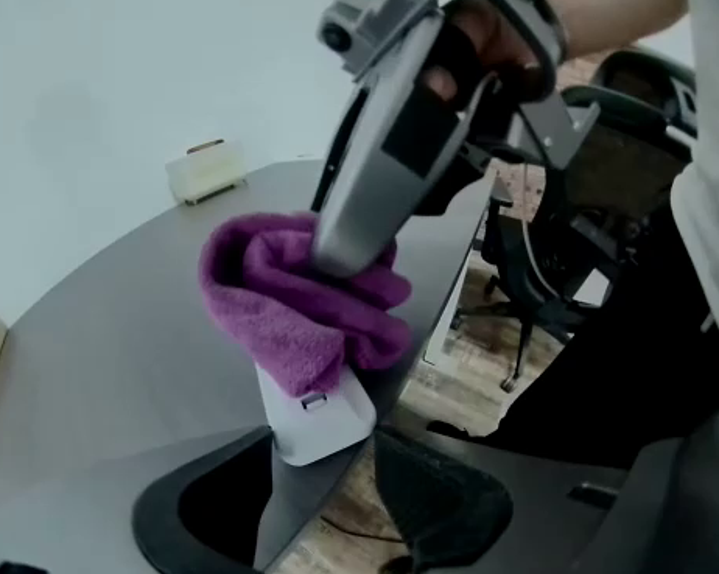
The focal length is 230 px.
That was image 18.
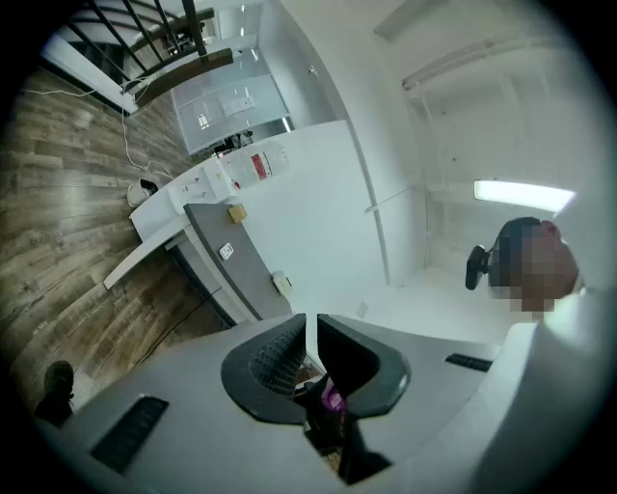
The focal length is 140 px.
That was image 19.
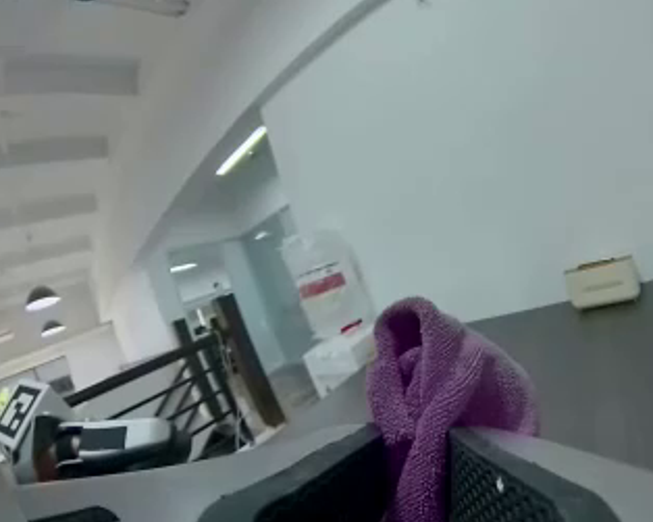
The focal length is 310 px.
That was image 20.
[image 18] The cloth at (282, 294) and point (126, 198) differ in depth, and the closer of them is the cloth at (282, 294).
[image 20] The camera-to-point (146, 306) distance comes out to 443 centimeters.
